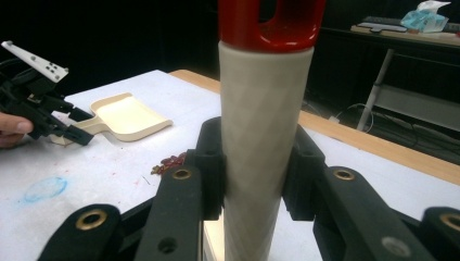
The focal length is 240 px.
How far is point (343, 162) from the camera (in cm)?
38.0
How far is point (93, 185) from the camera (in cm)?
32.8
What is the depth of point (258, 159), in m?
0.074
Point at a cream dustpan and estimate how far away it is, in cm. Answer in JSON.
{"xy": [125, 117], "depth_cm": 48.1}
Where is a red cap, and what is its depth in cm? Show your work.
Location: (286, 35)
Opposite edges: (219, 26), (319, 26)
Span in the image = 319 − 219 = 100 px
True span ≈ 2.5 cm
Depth = focal length × true span / span in the image = 240 × 2.5 / 100 = 6.0 cm
